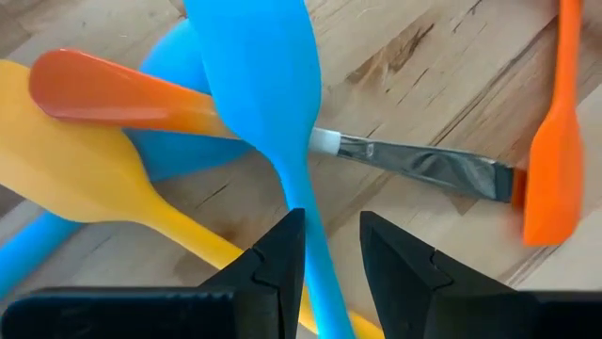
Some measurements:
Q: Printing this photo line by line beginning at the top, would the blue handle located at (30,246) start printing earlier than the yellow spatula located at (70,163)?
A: no
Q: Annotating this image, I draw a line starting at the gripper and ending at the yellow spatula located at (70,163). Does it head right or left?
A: left
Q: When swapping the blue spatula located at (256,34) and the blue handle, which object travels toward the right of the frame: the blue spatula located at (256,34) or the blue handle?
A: the blue handle
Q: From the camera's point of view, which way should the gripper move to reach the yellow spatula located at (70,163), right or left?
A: left
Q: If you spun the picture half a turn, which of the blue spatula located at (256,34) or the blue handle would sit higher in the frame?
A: the blue handle
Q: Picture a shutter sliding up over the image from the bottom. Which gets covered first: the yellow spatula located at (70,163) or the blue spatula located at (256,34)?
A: the yellow spatula
